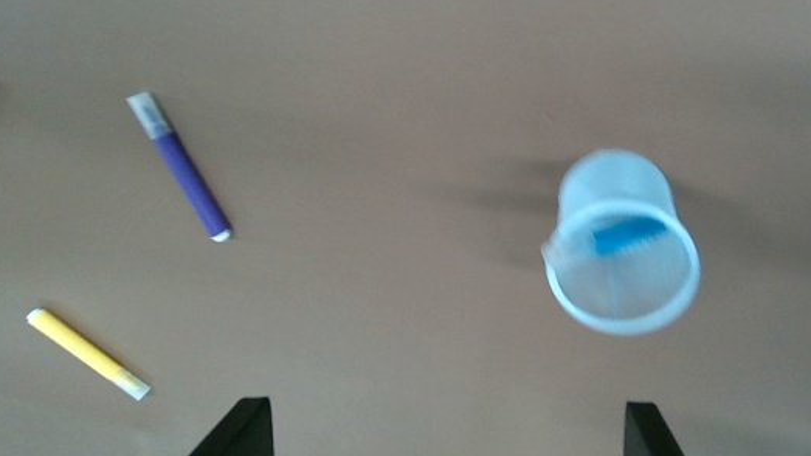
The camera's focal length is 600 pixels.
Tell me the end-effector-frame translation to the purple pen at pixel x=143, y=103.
It's 25.9 cm left, 9.8 cm up and 31.5 cm forward in the gripper's frame.
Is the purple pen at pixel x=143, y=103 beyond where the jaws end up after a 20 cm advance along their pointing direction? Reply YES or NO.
YES
